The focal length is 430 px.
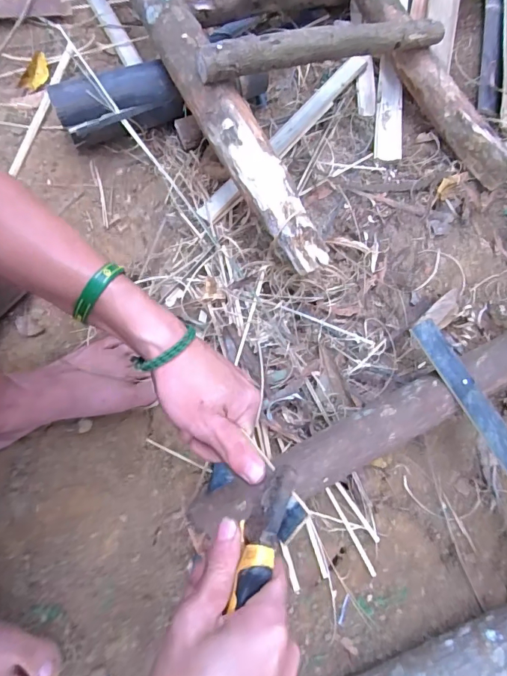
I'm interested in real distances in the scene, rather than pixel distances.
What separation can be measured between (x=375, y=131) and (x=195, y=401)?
558 millimetres

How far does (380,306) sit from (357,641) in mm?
384

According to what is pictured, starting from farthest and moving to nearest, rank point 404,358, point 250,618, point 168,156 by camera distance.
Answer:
1. point 168,156
2. point 404,358
3. point 250,618

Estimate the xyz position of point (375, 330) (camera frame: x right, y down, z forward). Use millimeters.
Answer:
(166, -11, 571)

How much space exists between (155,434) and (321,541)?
0.764ft

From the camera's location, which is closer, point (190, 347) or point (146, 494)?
point (190, 347)

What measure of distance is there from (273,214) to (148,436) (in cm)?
31.2

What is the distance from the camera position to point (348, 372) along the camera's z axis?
0.540 m

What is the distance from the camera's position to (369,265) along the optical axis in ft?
1.910

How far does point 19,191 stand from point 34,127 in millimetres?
458

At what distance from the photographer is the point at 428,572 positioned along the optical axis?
51.4 centimetres

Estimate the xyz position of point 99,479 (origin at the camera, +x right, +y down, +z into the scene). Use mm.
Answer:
(-181, 165, 540)

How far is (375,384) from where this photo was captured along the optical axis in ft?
1.820

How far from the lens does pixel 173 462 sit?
541 mm

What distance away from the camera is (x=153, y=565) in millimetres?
520

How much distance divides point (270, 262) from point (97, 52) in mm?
516

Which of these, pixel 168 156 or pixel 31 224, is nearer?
pixel 31 224

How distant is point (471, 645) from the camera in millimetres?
440

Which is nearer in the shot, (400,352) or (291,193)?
(291,193)

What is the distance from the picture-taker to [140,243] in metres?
0.610

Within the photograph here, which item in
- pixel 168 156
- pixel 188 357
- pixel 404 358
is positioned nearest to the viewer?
pixel 188 357

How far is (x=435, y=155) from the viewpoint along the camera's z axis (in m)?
0.639

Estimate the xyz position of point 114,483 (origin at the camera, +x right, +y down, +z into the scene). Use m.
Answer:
(-0.163, 0.169, 0.537)
